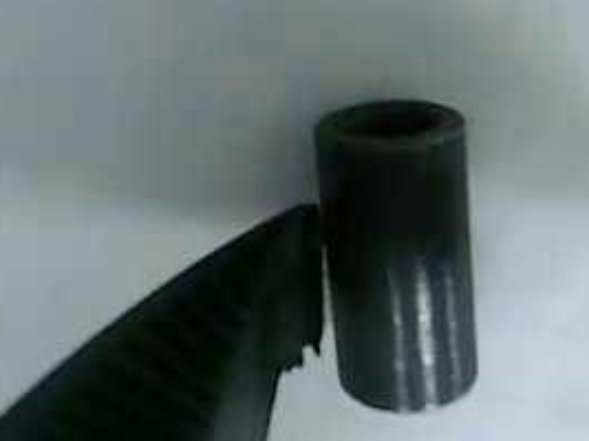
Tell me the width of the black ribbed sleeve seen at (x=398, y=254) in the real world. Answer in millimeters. 19 millimeters
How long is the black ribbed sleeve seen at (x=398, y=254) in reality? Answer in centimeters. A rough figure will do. 4 centimeters
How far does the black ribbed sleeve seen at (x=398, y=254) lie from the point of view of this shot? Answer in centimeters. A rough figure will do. 12 centimeters
